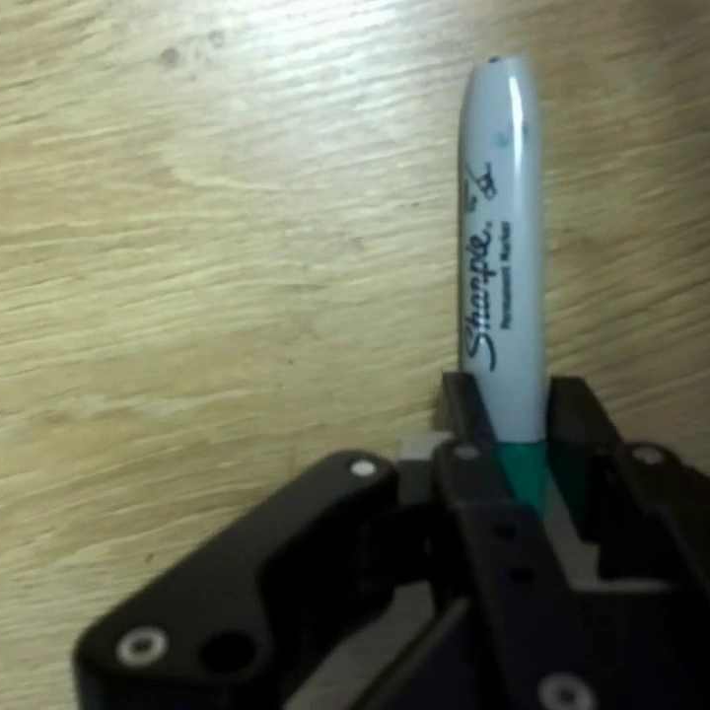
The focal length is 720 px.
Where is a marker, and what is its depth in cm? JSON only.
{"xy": [502, 131], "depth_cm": 16.5}
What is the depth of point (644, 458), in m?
0.128
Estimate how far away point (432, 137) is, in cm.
17.6
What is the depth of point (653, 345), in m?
0.189
